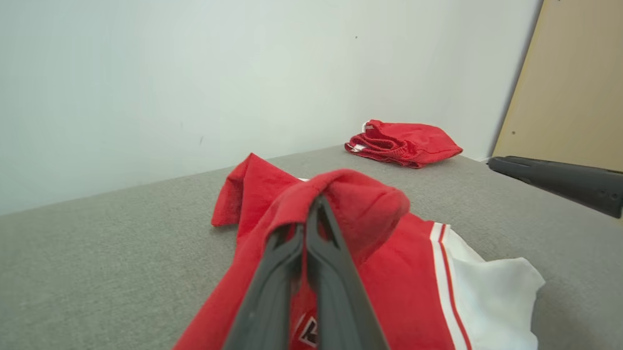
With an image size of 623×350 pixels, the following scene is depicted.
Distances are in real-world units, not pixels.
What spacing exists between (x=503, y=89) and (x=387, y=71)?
0.675 m

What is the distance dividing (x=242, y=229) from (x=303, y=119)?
1.452 ft

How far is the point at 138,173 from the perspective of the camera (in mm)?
503

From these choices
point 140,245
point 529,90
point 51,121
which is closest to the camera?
point 140,245

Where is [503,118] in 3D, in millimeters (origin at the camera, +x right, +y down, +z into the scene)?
(763, -224, 1230)

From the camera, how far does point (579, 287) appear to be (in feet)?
0.899

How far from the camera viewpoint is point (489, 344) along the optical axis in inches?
8.07

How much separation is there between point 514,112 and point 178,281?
135.3cm

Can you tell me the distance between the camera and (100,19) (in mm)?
402

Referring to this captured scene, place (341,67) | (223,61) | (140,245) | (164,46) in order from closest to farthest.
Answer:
(140,245), (164,46), (223,61), (341,67)

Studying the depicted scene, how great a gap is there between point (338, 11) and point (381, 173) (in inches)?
15.33

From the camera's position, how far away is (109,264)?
233mm

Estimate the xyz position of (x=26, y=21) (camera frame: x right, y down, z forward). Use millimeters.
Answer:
(-364, -197, 355)

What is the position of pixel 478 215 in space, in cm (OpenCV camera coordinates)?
(19.5, 4.8, 36.4)

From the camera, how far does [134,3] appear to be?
41.9 centimetres

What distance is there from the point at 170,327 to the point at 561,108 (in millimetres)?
1373

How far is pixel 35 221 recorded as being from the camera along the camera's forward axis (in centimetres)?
28.5

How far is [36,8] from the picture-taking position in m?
0.356

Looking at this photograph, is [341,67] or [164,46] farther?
[341,67]

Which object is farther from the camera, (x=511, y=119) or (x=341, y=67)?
(x=511, y=119)

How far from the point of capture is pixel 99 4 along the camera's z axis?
395 millimetres

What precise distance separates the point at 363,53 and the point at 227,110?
0.351 metres

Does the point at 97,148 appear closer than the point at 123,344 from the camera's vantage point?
No
